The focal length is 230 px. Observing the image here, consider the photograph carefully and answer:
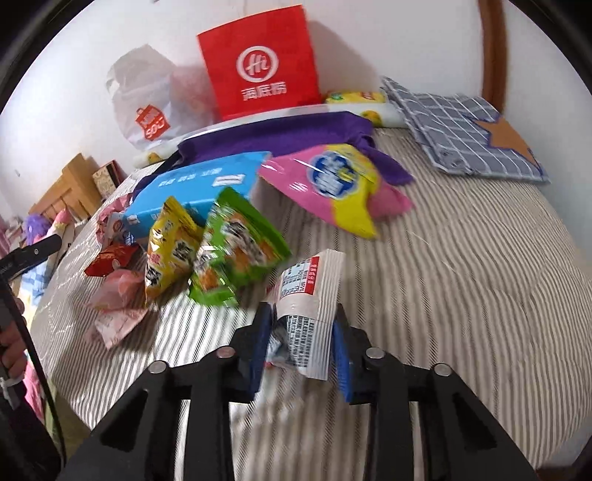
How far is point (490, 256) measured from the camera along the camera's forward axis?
152 millimetres

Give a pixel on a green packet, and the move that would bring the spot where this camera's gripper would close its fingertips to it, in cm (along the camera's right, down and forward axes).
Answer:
[233, 244], offset (-4.4, -4.1, 1.3)

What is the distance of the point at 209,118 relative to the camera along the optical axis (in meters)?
0.448

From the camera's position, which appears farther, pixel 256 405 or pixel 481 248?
pixel 481 248

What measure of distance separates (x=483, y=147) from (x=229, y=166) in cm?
36.6

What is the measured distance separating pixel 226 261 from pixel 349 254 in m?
0.096

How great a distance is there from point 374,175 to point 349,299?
96mm

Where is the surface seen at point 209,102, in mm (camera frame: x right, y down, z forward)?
(-223, -368, 441)

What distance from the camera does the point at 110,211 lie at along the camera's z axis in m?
0.220

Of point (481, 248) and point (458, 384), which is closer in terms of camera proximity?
point (458, 384)

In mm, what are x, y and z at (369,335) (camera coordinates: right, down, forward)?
(44, 53, 134)

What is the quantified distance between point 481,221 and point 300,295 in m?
0.206

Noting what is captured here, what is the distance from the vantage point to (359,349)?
78 mm

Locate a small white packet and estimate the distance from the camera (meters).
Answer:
(310, 307), 0.101 meters

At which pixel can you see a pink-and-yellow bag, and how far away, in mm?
[333, 185], 163 mm

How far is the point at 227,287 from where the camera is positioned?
134 mm

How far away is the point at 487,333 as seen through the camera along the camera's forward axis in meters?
0.113

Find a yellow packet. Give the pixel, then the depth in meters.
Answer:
[170, 248], 0.161 meters

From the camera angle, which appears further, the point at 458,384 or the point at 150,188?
the point at 150,188

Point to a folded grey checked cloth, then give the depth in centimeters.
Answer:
(458, 125), 28.6 centimeters

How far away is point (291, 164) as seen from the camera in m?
0.170

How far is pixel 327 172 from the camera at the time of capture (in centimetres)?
16.2
